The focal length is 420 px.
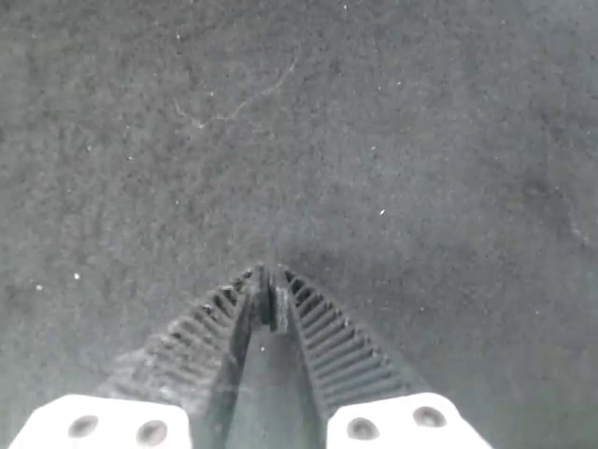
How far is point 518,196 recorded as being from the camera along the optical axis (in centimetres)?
14.3

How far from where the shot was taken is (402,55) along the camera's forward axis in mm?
145

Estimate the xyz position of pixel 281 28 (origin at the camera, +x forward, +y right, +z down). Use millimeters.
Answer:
(144, -4, -64)

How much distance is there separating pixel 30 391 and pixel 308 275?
0.093 m

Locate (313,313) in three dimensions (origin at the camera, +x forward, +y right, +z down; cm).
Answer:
(10.7, 0.5, 2.4)

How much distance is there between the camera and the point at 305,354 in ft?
0.310

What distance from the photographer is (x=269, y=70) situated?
0.142 meters

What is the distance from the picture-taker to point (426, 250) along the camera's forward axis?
14.0 centimetres

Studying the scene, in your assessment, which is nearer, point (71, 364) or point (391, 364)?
point (391, 364)

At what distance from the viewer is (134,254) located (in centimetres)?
13.5

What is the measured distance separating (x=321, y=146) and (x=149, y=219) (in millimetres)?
61

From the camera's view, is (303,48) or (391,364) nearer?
(391,364)

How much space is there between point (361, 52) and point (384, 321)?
0.296 feet

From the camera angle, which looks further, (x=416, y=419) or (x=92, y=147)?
(x=92, y=147)

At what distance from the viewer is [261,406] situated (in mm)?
130

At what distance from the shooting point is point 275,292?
0.406ft

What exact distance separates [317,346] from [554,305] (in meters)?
0.092

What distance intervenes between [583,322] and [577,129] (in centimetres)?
6.5

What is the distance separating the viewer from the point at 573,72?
0.485 ft

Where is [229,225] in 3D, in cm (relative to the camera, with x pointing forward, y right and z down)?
(13.7, -2.1, 0.3)

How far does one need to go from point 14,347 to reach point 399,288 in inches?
4.80
